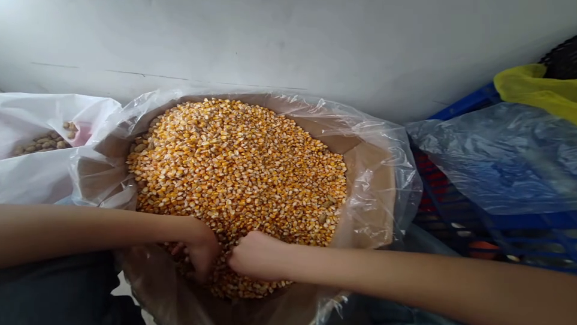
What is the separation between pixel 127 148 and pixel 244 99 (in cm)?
26.1

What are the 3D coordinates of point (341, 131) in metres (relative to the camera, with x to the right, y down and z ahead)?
(0.100, -0.086, 0.418)

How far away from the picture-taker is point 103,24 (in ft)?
0.722

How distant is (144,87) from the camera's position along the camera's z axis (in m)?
0.364

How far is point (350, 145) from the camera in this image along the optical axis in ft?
1.556

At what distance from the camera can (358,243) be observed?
0.999 feet

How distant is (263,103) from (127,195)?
0.350 metres

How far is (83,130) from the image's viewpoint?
33.5 centimetres

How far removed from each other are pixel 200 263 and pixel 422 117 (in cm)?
59.7

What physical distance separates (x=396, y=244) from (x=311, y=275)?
116mm

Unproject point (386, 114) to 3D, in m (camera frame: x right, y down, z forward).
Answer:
(0.214, -0.150, 0.504)

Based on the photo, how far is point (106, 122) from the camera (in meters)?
0.232

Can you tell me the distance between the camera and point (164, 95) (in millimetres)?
291

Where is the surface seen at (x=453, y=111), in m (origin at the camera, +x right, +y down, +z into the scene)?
(0.306, -0.135, 0.459)

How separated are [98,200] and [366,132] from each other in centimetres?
45.2

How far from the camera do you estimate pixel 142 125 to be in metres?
0.266

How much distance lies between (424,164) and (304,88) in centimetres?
34.9

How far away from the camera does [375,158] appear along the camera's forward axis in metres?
0.384
